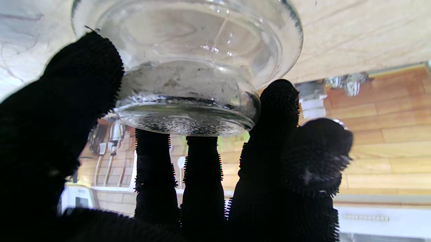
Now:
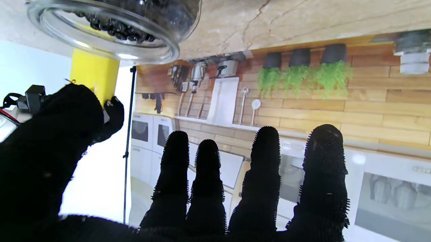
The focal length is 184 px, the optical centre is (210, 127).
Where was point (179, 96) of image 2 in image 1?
[96, 161]
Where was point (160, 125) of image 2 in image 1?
[77, 198]
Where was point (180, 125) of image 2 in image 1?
[99, 198]
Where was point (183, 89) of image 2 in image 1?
[101, 152]
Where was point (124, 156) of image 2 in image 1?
out of view
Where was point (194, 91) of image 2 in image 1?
[114, 153]
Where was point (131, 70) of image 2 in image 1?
hidden
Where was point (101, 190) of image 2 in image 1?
out of view
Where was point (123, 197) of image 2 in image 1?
out of view
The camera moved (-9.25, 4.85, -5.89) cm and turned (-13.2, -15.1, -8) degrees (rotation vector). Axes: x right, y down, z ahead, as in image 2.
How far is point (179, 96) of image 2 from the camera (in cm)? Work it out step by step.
Same point in image 1: (96, 161)
Lens distortion: small
Corrected for the turn = (96, 161) rotated by (13.2, 15.1, 8) degrees = (155, 106)
Parallax in x = 155 - 179 = -24 px
Pixels from centre = 155 - 210 = -55 px
Depth = (focal length · move right - pixels from centre · move ahead) / parallax = (184 · (-9.25) - (-55) · (-5.89)) / (-24) = (-1702 - 323.95) / (-24) = -2025.95 / (-24) = 84.4 cm
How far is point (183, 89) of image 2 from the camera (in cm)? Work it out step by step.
Same point in image 1: (101, 152)
Lens distortion: small
Corrected for the turn = (101, 152) rotated by (13.2, 15.1, 8) degrees = (159, 98)
Parallax in x = 159 - 183 = -24 px
Pixels from centre = 159 - 210 = -51 px
Depth = (focal length · move right - pixels from centre · move ahead) / parallax = (184 · (-9.25) - (-51) · (-5.89)) / (-24) = (-1702 - 300.39) / (-24) = -2002.39 / (-24) = 83.4 cm
